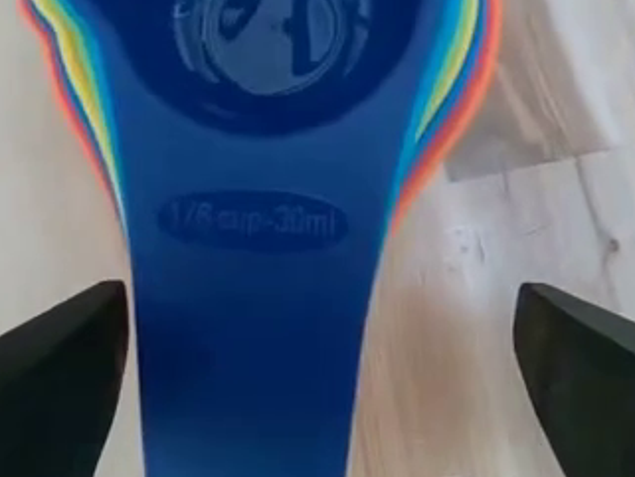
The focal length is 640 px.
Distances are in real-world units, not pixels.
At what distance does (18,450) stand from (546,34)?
15.5 centimetres

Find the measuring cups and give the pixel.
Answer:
(277, 2)

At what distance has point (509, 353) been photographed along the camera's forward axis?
163 millimetres

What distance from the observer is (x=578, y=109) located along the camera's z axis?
16.7 centimetres

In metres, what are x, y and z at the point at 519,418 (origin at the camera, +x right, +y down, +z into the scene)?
(0.048, 0.043, 0.162)

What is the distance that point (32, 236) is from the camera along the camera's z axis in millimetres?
169

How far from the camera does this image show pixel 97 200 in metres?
0.169

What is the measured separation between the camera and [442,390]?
0.163 metres

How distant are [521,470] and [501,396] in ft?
0.058

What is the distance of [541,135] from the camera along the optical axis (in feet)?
0.546

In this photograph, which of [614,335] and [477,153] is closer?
[614,335]

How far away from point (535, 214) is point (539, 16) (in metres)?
0.052

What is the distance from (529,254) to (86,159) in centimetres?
11.8

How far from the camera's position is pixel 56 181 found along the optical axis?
17.0 cm

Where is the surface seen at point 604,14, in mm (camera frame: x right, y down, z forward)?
(74, -58, 168)

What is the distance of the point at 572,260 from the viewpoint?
0.164 meters

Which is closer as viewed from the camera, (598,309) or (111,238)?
(598,309)
